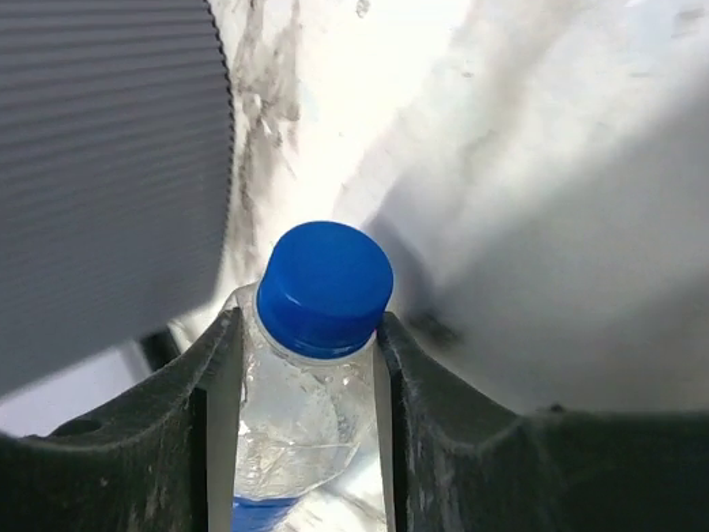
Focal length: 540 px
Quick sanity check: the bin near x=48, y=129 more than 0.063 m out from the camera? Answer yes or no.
yes
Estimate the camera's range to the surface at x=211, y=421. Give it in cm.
roughly 9.4 cm
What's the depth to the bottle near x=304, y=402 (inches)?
roughly 5.5 in
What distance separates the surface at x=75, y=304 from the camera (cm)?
roughly 21.2 cm
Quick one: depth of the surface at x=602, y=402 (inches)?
roughly 4.2 in
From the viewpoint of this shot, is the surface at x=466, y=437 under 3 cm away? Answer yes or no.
no
